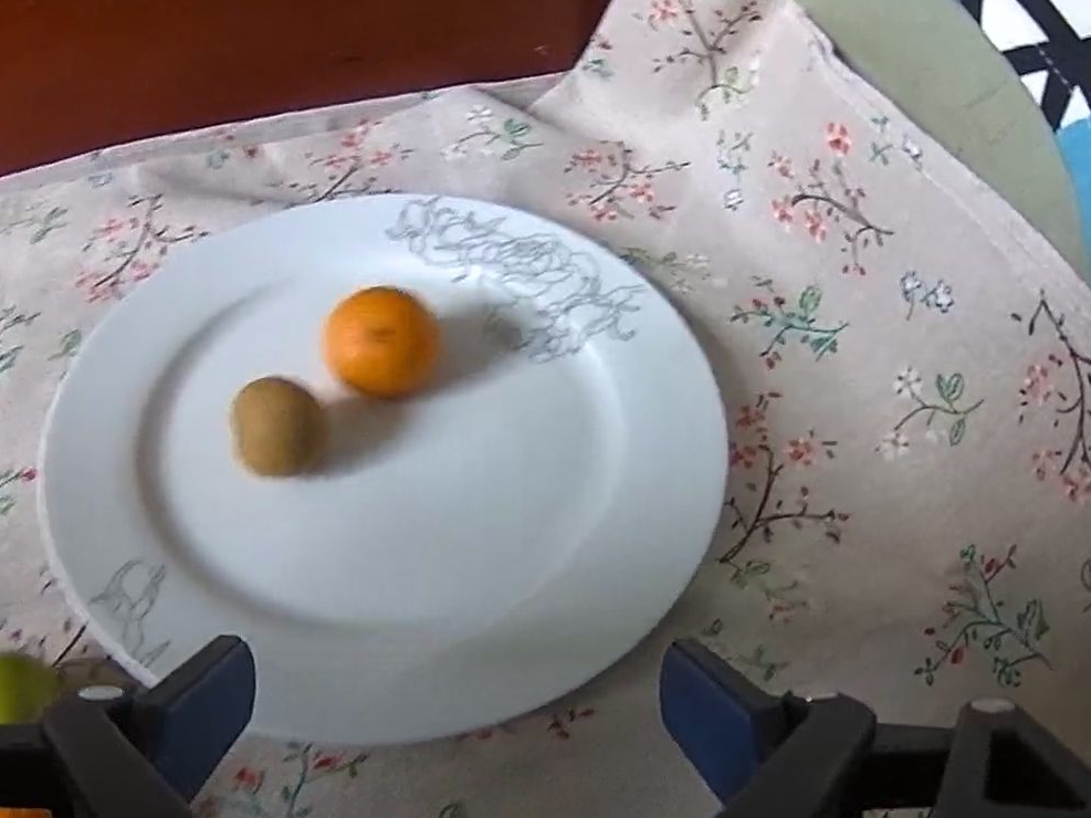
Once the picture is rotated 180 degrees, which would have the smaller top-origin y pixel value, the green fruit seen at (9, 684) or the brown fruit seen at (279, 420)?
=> the green fruit
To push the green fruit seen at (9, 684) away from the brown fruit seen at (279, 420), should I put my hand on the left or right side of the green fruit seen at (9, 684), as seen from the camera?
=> right
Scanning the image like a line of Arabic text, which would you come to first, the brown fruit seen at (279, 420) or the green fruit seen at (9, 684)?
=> the brown fruit
